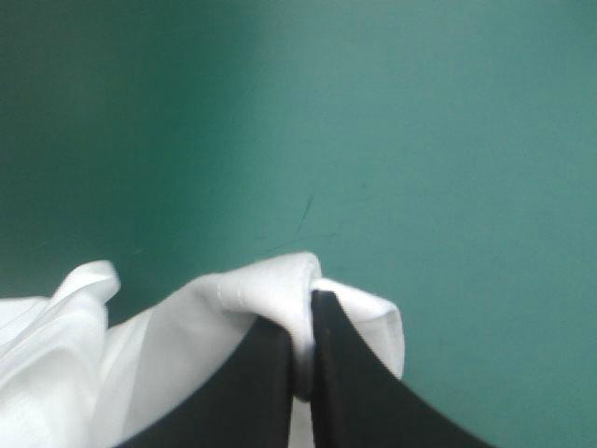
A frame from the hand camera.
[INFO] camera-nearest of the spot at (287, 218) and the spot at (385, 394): the spot at (385, 394)
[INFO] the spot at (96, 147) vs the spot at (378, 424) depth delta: 25.6 centimeters
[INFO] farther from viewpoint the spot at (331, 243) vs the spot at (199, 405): the spot at (331, 243)
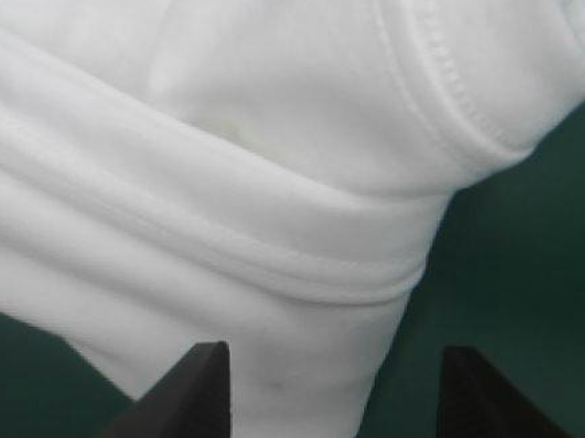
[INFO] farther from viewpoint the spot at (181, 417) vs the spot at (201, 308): the spot at (201, 308)
